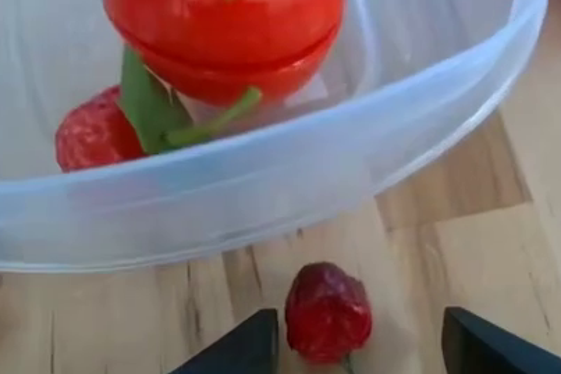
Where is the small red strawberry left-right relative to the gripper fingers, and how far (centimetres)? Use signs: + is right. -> -5.7
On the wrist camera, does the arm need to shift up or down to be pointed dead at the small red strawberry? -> up
